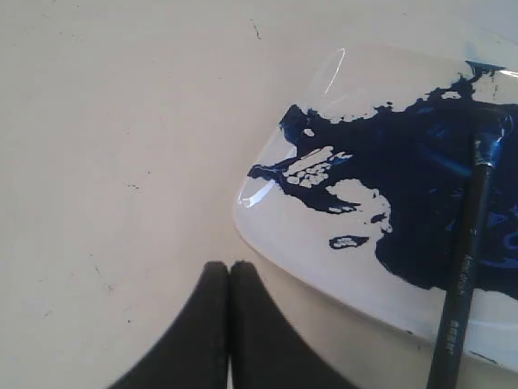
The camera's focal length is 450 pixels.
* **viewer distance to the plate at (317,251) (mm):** 268
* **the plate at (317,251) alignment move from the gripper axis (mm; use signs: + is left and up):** [-54, -65]
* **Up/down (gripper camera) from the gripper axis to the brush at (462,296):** down
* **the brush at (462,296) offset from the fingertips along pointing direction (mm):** 98
